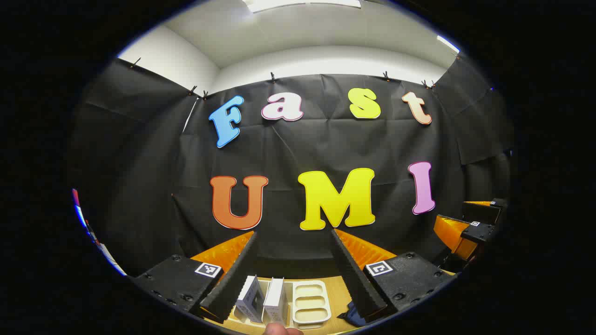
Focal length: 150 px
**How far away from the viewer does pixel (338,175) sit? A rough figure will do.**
Looks like 63 centimeters.

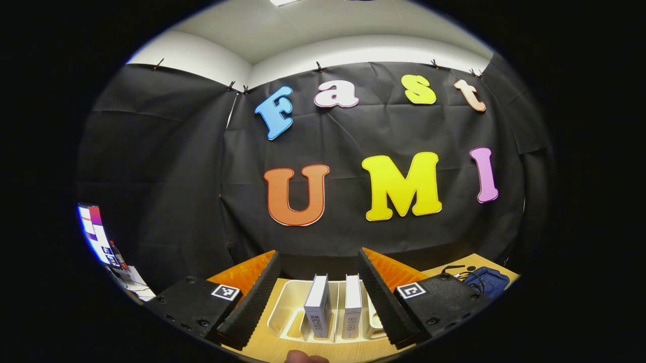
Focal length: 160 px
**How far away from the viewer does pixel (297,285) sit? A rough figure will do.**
Looks like 39 centimeters.

